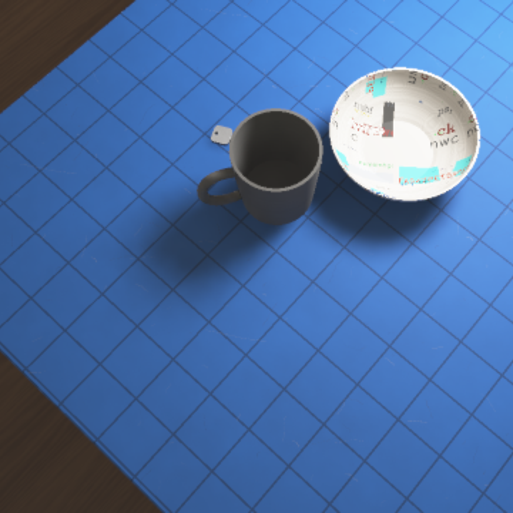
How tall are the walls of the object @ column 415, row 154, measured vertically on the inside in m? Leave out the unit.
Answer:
0.04
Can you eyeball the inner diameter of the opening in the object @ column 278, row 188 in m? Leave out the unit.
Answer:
0.08
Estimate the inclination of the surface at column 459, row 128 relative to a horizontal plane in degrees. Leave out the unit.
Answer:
50
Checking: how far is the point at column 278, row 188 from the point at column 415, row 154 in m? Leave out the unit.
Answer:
0.18
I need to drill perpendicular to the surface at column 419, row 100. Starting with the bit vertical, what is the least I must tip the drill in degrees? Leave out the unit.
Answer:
43
